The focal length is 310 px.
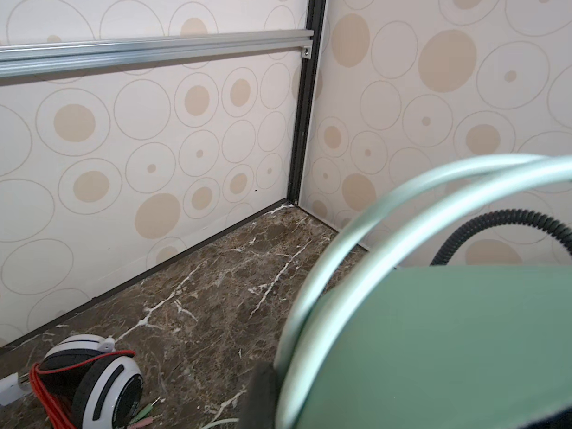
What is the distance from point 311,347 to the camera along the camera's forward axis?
7.4cm

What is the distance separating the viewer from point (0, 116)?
0.41m

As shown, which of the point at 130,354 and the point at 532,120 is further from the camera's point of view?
the point at 532,120

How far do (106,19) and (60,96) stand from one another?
0.417ft

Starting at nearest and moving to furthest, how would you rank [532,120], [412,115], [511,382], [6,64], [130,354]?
[511,382]
[6,64]
[130,354]
[532,120]
[412,115]

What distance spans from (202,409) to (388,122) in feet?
2.12

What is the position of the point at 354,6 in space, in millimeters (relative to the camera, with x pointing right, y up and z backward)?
(152, 431, -676)

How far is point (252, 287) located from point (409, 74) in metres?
0.54

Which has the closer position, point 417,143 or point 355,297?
point 355,297

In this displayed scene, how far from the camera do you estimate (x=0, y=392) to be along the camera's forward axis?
42.8cm

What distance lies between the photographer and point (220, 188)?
78.2cm

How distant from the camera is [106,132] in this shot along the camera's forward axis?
0.53 m

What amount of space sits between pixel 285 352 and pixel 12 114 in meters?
0.53

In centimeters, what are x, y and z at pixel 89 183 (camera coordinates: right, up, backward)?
(-34.7, 5.2, -54.4)

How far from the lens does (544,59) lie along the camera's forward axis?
0.50m

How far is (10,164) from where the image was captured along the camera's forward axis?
0.45 m

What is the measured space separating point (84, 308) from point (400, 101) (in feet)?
2.52

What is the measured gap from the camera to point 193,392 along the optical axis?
0.51 meters

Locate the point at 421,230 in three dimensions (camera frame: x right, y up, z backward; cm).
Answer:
(3.0, -0.3, -7.0)

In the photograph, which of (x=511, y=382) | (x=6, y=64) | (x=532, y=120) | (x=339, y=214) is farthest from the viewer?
(x=339, y=214)

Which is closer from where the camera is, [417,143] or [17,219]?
[17,219]

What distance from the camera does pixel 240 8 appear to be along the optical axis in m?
0.60

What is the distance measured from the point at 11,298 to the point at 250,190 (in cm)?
53.8
